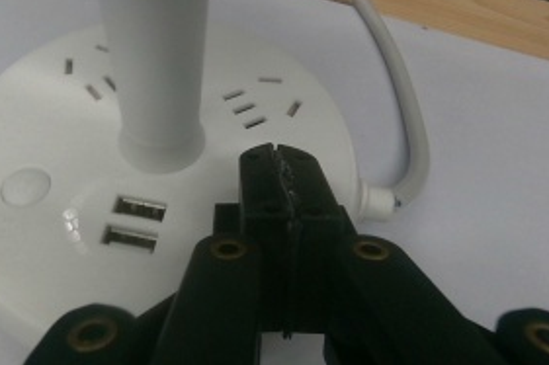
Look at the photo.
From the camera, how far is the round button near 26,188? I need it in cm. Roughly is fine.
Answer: 11 centimeters
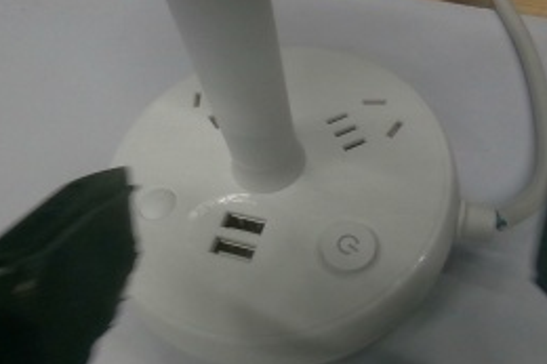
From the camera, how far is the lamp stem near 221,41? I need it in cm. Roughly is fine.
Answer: 10 centimeters
